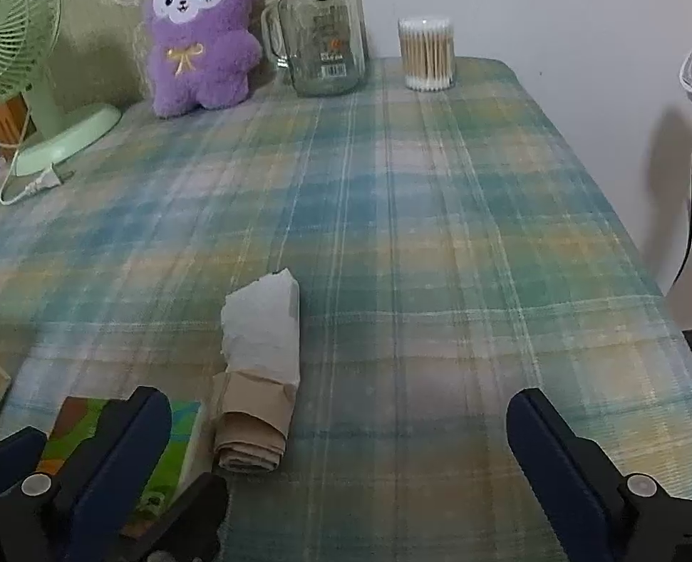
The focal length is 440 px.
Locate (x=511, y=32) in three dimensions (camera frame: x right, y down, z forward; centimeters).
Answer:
(21.2, -31.5, 46.5)

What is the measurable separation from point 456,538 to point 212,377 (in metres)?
0.126

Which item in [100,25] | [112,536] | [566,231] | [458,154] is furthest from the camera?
[100,25]

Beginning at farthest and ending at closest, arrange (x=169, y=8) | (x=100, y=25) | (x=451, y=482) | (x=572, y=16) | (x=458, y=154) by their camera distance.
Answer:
(x=100, y=25) → (x=572, y=16) → (x=169, y=8) → (x=458, y=154) → (x=451, y=482)

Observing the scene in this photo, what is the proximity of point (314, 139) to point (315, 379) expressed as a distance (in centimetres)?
23.4

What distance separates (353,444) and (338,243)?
0.123 meters

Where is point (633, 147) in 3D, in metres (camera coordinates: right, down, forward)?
(0.445, -0.204, 0.550)

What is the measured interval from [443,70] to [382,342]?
33.0 cm

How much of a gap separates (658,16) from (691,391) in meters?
0.557

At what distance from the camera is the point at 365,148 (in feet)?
1.087

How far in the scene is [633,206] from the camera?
0.623 metres

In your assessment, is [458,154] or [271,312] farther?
[458,154]

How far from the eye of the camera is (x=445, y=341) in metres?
0.191

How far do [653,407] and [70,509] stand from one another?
19.9 centimetres

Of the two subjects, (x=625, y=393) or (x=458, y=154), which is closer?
(x=625, y=393)

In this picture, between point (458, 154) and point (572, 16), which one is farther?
point (572, 16)

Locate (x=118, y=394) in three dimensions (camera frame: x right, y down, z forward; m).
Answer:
(-0.111, 0.056, 0.189)

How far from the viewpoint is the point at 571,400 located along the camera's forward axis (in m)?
0.158

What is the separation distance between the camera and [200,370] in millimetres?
196

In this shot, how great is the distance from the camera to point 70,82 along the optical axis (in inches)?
20.83

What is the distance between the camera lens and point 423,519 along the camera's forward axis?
135mm

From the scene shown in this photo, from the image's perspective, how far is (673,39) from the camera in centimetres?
42.0

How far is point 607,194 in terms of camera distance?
2.004 ft
